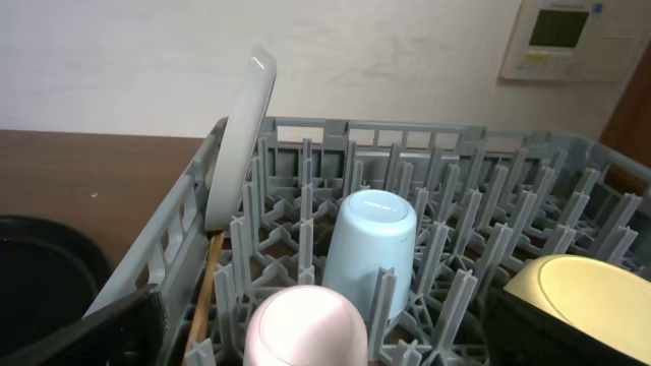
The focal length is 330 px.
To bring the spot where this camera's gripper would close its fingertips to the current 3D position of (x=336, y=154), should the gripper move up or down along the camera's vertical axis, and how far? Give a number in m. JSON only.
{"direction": "up", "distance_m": 0.074}

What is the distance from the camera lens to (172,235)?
266 millimetres

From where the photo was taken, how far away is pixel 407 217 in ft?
0.790

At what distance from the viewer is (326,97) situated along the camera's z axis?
1.948 feet

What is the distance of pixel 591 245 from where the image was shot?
0.377 meters

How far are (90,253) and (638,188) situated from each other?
0.598 m

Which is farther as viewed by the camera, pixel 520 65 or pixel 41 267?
pixel 520 65

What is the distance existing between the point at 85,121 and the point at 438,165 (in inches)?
24.24

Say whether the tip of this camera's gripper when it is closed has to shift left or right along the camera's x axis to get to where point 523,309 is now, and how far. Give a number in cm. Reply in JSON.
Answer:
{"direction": "right", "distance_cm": 4.7}

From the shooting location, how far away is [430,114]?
615 millimetres

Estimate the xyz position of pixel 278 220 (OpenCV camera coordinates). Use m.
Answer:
(-0.053, 0.046, 0.396)

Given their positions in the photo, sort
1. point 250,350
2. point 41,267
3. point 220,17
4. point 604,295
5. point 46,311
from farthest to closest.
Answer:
point 220,17
point 41,267
point 46,311
point 604,295
point 250,350

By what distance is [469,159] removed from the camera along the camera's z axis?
1.487 feet

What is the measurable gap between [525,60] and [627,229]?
35.3 centimetres

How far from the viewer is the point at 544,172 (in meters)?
0.372

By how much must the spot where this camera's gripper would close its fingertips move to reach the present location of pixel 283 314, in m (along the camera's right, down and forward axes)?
(-0.019, 0.030, 0.067)

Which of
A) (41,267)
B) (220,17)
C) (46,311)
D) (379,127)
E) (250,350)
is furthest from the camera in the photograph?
(220,17)

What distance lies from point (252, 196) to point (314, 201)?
107 millimetres

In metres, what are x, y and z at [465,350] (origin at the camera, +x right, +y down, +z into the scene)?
(0.110, 0.130, 0.252)

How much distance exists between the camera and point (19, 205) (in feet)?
1.339

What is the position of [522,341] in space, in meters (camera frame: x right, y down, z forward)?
(0.047, 0.037, 0.077)

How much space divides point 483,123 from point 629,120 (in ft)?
0.845

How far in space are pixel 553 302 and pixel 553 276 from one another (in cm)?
2.7

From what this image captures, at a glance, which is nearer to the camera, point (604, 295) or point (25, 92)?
point (604, 295)

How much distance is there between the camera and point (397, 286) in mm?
249

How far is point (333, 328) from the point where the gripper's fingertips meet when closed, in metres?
0.071
